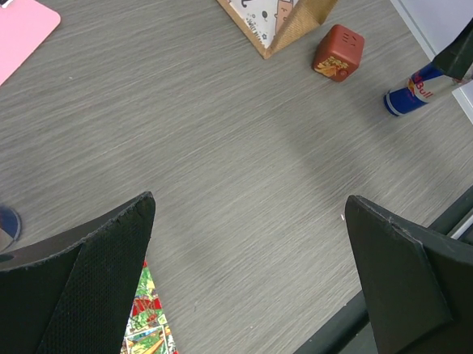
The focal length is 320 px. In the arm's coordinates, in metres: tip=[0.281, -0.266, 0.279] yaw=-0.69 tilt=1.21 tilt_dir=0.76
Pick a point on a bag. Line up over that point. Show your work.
Bag: at (276, 4)
Where the gripper would land: (189, 241)
Offset right in the picture ≈ 0.086 m
Offset up in the picture ≈ 0.309 m
Picture right, in the arm's axes = (cos(yaw), sin(yaw)) = (cos(-0.69), sin(-0.69)) = (0.771, -0.637)
Picture up, in the arm's axes = (-sin(yaw), cos(yaw)) = (0.637, 0.771)
Move = offset right · picture right + offset up · picture up = 0.086 · (0.771, -0.637) + 0.309 · (0.637, 0.771) = (0.263, 0.183) m
Target = tip + move = (0.281, -0.266) + (0.263, 0.183) = (0.544, -0.083) m
Length of the move = √(0.263² + 0.183²) = 0.320 m
Lined up before the move (within 0.02 m)? 0.320 ≥ 0.02, so no
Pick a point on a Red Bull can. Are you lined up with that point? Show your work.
Red Bull can: at (427, 83)
Where the gripper would land: (189, 241)
Offset right in the picture ≈ 0.309 m
Offset up in the picture ≈ 0.219 m
Picture right, in the arm's axes = (cos(yaw), sin(yaw)) = (cos(-0.69), sin(-0.69)) = (0.771, -0.637)
Picture up, in the arm's axes = (-sin(yaw), cos(yaw)) = (0.637, 0.771)
Move = offset right · picture right + offset up · picture up = 0.309 · (0.771, -0.637) + 0.219 · (0.637, 0.771) = (0.378, -0.028) m
Target = tip + move = (0.281, -0.266) + (0.378, -0.028) = (0.659, -0.294) m
Length of the move = √(0.378² + (-0.028)²) = 0.379 m
Lined up (within 0.02 m)? 0.379 ≥ 0.02, so no
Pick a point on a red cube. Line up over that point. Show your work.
Red cube: at (338, 51)
Where the gripper would land: (189, 241)
Offset right in the picture ≈ 0.189 m
Offset up in the picture ≈ 0.269 m
Picture right, in the arm's axes = (cos(yaw), sin(yaw)) = (cos(-0.69), sin(-0.69)) = (0.771, -0.637)
Picture up, in the arm's axes = (-sin(yaw), cos(yaw)) = (0.637, 0.771)
Move = offset right · picture right + offset up · picture up = 0.189 · (0.771, -0.637) + 0.269 · (0.637, 0.771) = (0.317, 0.087) m
Target = tip + move = (0.281, -0.266) + (0.317, 0.087) = (0.598, -0.179) m
Length of the move = √(0.317² + 0.087²) = 0.329 m
Lined up before the move (within 0.02 m)? 0.329 ≥ 0.02, so no
